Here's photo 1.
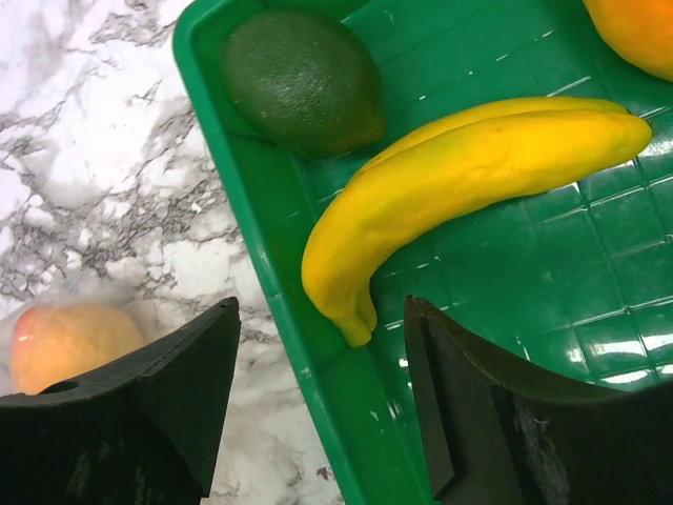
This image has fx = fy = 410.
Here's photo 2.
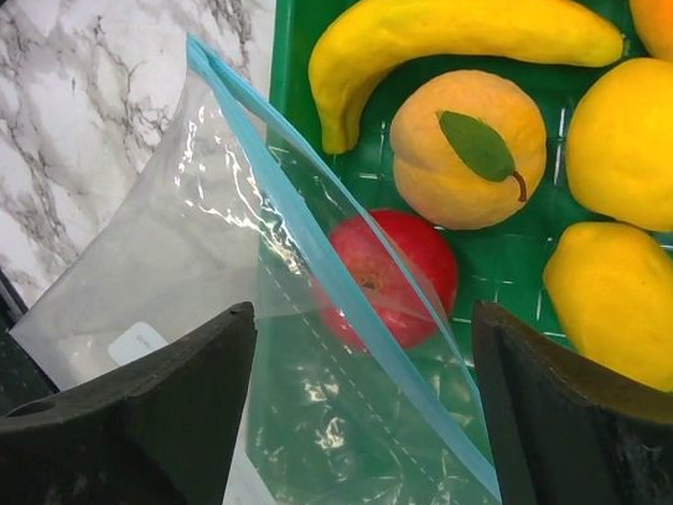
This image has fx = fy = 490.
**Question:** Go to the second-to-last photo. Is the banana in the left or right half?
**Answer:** Right

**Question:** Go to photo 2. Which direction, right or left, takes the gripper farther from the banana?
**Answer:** Left

